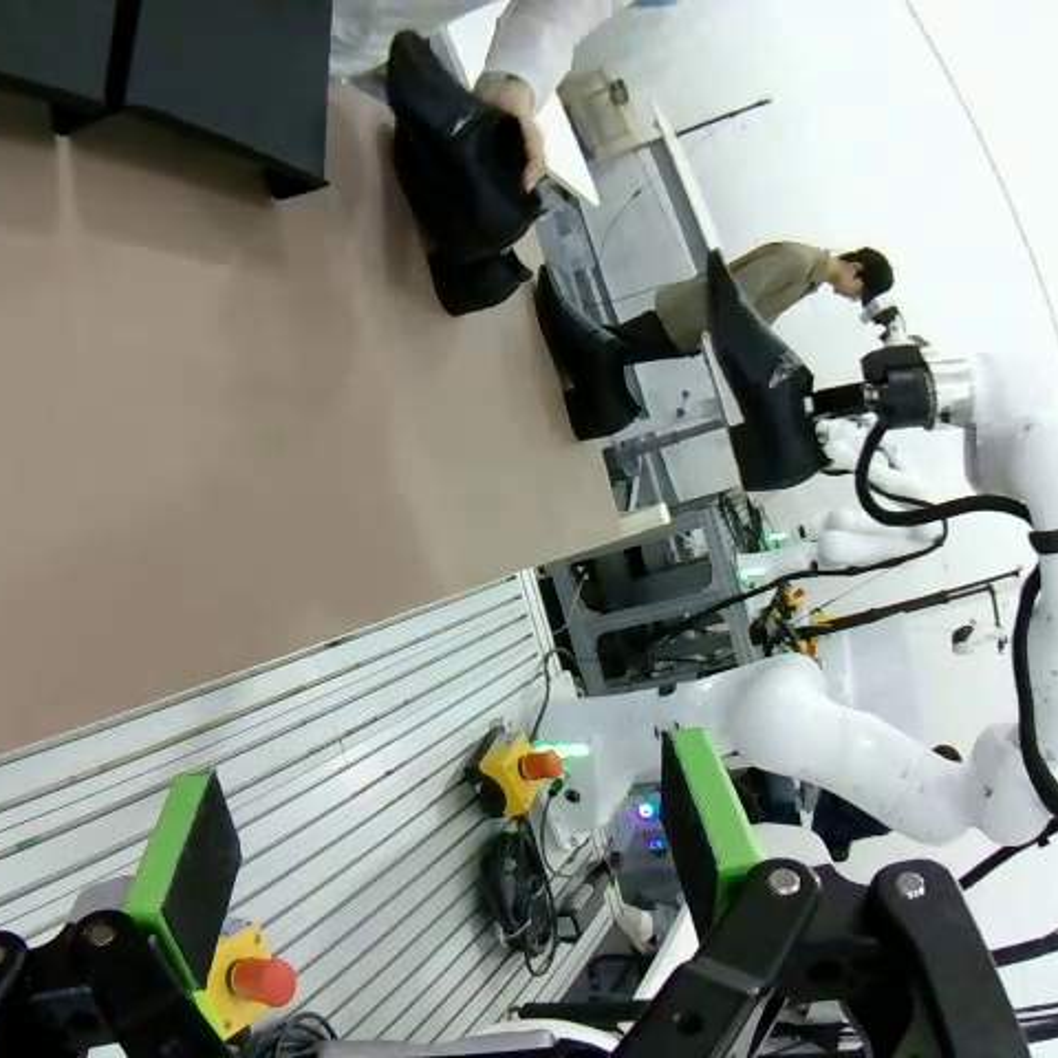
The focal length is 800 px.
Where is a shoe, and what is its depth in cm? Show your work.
Pixel: (589, 353)
Endpoints: (554, 358), (617, 338)
Apparent size = √((617 − 554)² + (358 − 338)²) = 66 px
Actual size ≈ 9.6 cm
Depth = focal length × actual size ÷ apparent size = 800 × 9.6 ÷ 66 = 116.4 cm
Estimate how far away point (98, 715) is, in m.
0.410
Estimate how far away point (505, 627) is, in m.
1.101
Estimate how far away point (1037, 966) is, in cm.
223.0
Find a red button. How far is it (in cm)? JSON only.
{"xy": [265, 981], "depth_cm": 50.7}
